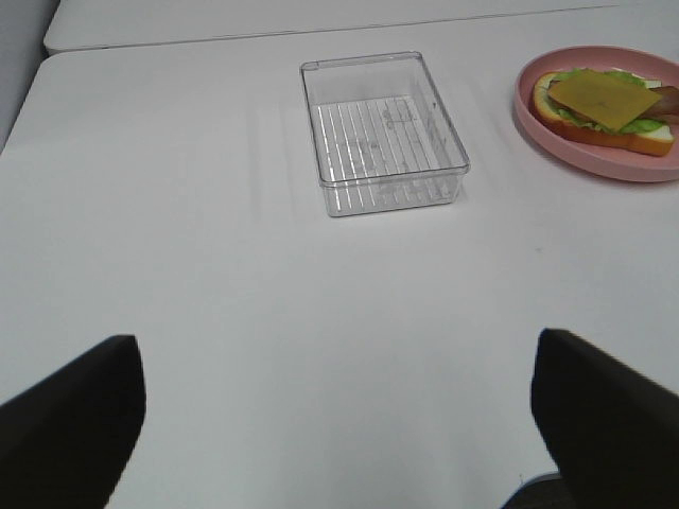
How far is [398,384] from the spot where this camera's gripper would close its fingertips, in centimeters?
27.0

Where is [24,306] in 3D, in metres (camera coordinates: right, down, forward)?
(-0.251, 0.061, 0.424)

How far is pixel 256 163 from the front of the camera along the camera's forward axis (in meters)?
0.532

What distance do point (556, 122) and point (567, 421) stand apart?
483mm

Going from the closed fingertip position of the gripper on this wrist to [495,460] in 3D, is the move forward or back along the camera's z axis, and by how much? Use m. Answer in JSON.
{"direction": "forward", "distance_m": 0.220}

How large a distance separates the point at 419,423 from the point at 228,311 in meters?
0.169

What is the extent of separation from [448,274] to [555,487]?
17.0 centimetres

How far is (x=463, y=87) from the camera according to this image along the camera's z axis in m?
0.611

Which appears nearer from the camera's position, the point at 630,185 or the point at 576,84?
the point at 630,185

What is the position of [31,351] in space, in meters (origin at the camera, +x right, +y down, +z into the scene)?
(-0.230, 0.091, 0.398)

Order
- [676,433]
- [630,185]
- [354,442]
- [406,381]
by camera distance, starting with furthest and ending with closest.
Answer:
1. [630,185]
2. [406,381]
3. [354,442]
4. [676,433]

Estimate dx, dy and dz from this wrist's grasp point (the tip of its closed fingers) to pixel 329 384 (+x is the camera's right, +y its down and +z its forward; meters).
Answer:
(-0.006, 0.079, 0.256)

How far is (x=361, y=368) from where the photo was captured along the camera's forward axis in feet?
1.261

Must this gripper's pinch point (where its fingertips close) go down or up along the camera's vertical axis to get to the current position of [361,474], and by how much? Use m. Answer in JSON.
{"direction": "down", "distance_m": 0.124}

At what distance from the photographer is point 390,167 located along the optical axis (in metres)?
0.526

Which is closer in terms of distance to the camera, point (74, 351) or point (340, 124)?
point (74, 351)

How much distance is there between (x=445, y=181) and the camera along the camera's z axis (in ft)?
1.544

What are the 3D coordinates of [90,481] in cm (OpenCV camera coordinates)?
(-4.5, 4.6, 9.7)

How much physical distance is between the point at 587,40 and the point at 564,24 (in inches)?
1.71

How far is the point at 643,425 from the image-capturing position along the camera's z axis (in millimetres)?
83

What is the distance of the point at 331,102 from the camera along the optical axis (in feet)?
1.955

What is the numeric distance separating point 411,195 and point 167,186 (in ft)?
0.776

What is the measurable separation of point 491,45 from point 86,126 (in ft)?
1.619

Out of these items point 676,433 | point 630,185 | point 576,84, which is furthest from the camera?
point 576,84

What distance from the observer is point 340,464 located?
34.1 centimetres

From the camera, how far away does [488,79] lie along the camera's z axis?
62.1 centimetres

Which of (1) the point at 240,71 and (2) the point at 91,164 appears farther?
(1) the point at 240,71
